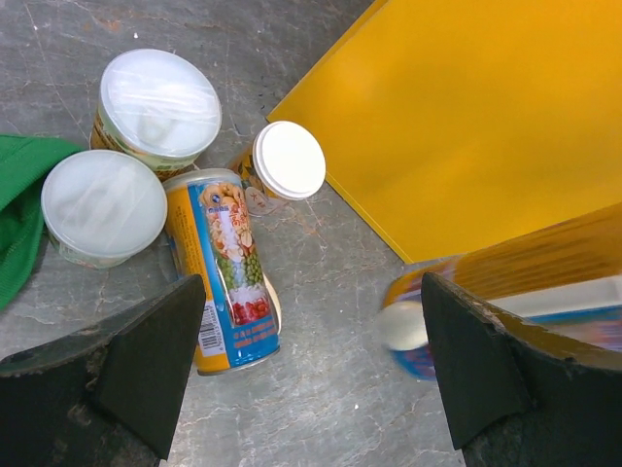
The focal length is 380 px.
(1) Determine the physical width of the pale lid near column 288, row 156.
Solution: 2.6 in
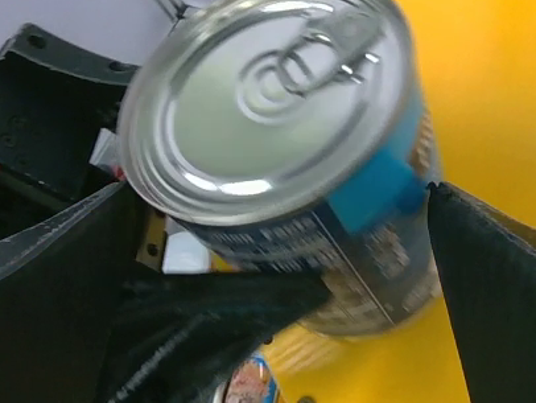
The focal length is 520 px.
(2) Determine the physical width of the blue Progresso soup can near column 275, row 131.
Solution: 3.7 in
